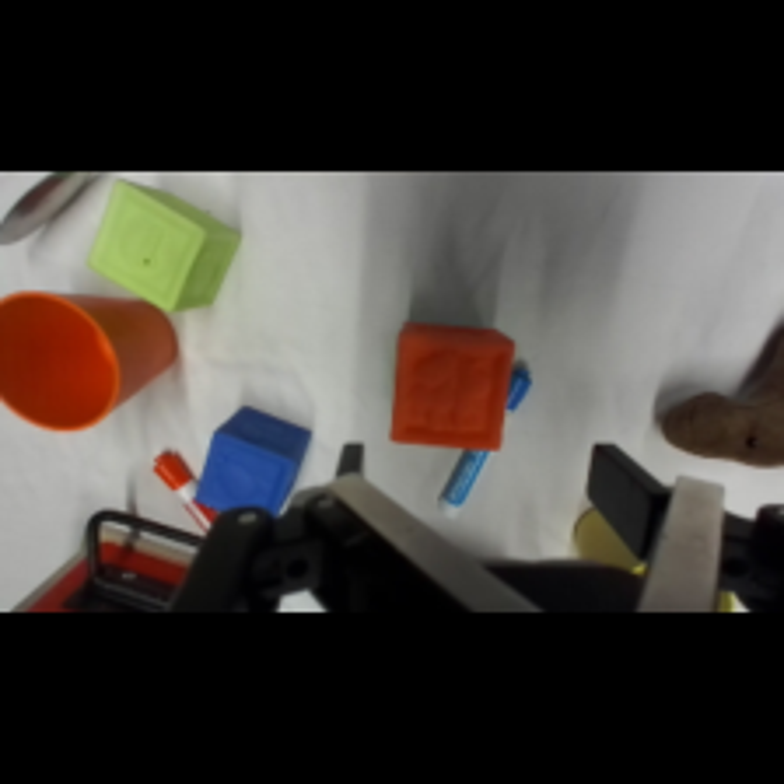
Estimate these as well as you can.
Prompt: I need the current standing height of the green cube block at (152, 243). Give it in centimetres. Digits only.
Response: 5.0

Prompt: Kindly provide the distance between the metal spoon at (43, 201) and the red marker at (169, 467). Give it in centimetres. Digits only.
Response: 18.9

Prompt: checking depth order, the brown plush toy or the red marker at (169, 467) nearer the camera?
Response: brown plush toy

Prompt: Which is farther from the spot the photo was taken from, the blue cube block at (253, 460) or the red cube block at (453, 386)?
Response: blue cube block

